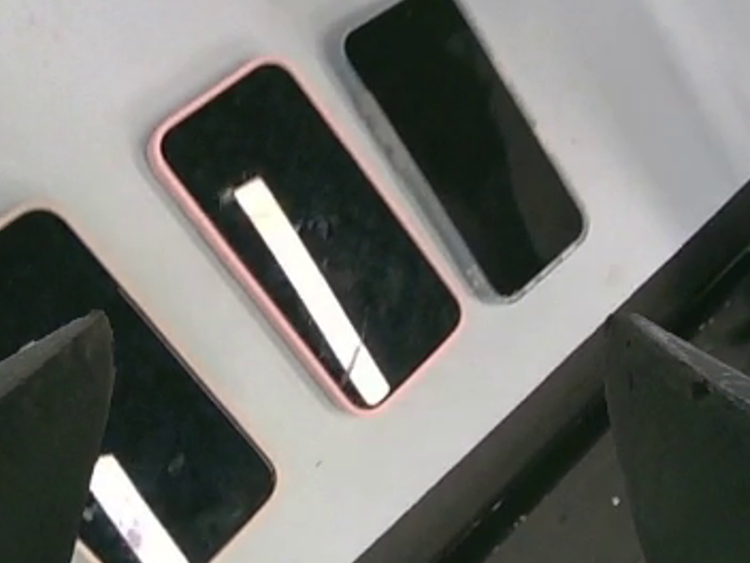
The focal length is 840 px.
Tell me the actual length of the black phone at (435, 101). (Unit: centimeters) 14 centimeters.
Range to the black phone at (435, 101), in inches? 15 inches.
